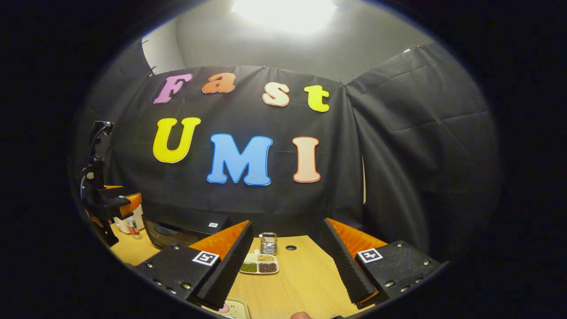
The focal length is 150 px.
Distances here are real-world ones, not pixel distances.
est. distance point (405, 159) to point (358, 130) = 40.7 centimeters.
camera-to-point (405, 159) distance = 59.2 centimeters.
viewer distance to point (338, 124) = 88.8 centimeters.
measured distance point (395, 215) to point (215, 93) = 138.8 centimeters.
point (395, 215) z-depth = 57.8 centimeters.
